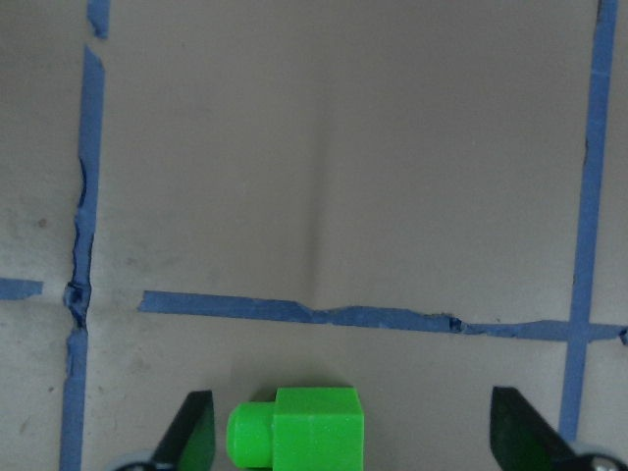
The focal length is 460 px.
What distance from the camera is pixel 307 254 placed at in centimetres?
21.6

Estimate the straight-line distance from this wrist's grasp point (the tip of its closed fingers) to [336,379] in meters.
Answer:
0.06

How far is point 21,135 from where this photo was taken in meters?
0.21

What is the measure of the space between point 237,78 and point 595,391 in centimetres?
23.0

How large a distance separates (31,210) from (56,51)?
0.07 m

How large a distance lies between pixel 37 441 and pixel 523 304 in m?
0.24

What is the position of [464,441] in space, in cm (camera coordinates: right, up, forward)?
(7.3, -10.0, 22.3)

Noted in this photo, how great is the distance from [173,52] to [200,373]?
0.492 feet

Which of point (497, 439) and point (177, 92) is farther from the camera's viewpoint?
point (177, 92)

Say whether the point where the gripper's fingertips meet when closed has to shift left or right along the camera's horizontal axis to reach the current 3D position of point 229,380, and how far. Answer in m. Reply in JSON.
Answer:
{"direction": "left", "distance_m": 0.053}

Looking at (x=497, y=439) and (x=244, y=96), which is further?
(x=244, y=96)

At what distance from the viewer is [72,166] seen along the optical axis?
0.21 metres

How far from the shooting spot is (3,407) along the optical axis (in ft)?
0.70

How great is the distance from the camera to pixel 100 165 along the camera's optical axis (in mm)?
211

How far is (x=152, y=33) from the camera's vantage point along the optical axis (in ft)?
0.69

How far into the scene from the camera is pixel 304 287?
0.711 feet

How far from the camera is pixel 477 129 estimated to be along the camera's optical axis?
0.22 meters

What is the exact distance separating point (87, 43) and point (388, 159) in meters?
0.15

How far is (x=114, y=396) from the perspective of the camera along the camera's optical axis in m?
0.21

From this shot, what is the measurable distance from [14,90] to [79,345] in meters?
0.12

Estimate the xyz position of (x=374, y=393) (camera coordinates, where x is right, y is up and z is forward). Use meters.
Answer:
(0.028, -0.076, 0.220)

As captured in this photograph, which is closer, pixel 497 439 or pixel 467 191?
pixel 497 439

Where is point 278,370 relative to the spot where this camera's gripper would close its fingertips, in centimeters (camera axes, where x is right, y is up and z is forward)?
(-3.0, -0.7, 5.8)

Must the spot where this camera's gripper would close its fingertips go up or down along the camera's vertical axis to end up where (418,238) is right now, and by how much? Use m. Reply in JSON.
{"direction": "up", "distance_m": 0.056}

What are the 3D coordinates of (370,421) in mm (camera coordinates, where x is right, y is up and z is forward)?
(26, -90, 221)
